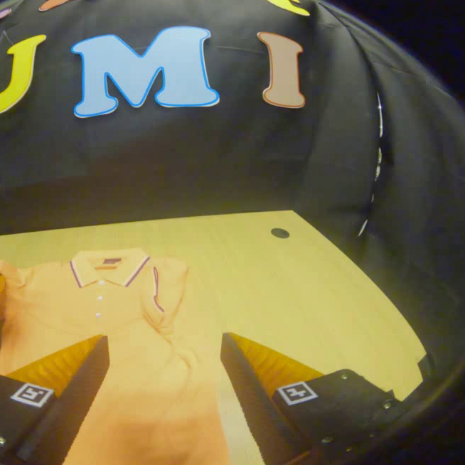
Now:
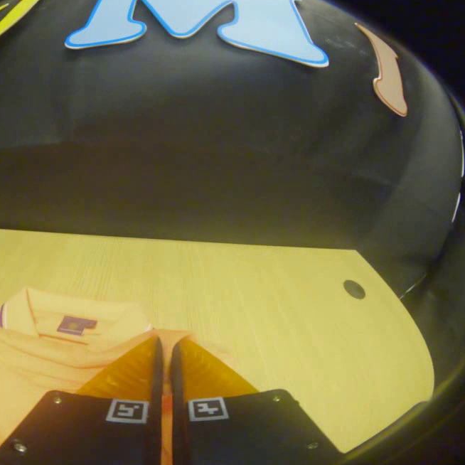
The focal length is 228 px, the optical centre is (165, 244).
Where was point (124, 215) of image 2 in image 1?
[126, 210]
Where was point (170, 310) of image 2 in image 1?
[156, 249]
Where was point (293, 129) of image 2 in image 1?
[208, 146]
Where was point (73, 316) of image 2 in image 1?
[108, 258]
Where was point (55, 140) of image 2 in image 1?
[82, 175]
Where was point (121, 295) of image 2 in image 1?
[132, 247]
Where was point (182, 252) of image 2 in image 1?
[162, 225]
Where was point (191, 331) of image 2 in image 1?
[167, 256]
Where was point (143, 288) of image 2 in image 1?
[143, 242]
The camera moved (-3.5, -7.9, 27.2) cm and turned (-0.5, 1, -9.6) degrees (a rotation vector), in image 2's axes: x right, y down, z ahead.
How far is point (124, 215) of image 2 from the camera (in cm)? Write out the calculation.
Same point in image 1: (126, 210)
Lens distortion: too large to triangulate
Estimated depth: about 33.4 cm
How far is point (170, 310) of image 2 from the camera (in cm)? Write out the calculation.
Same point in image 1: (156, 249)
Lens distortion: too large to triangulate
Estimated depth: about 24.5 cm
